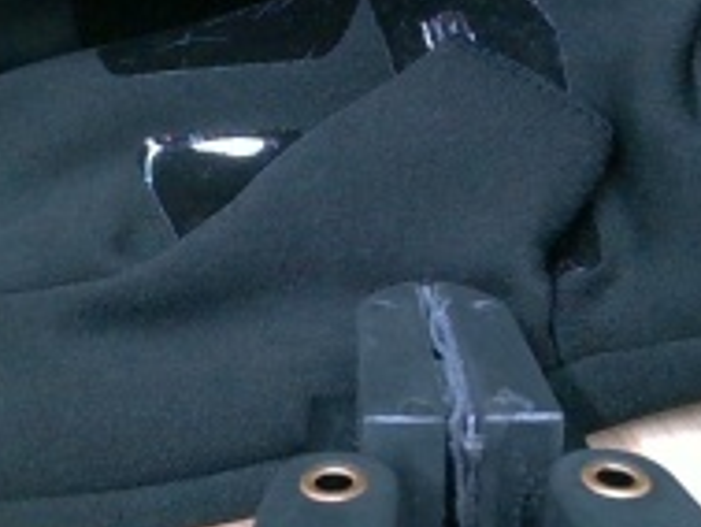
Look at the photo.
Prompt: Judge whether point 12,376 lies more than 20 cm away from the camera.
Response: no

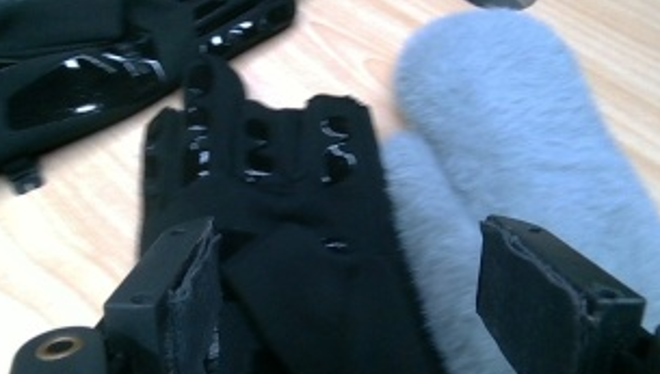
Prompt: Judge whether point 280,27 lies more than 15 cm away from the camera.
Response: yes

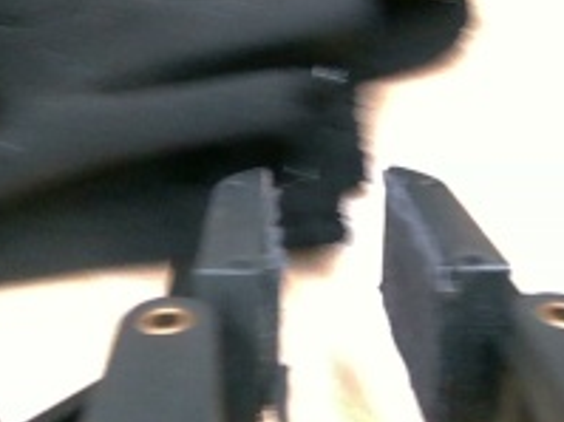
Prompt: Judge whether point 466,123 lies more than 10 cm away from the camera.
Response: yes

